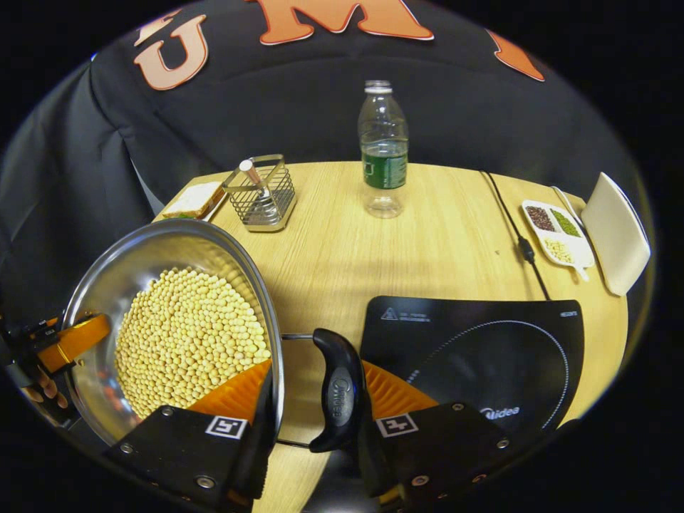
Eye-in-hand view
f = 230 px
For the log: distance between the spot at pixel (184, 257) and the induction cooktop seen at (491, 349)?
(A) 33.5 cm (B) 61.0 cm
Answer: (A) 33.5 cm
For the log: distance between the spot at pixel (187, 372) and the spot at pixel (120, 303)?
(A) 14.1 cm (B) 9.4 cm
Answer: (A) 14.1 cm
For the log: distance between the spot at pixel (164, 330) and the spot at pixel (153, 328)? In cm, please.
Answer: 1.7 cm
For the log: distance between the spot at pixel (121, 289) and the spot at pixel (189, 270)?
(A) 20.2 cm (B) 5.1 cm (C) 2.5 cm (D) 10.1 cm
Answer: (D) 10.1 cm
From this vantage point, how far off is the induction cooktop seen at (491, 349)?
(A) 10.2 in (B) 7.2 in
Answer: (B) 7.2 in
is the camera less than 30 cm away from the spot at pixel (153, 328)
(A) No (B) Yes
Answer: (B) Yes
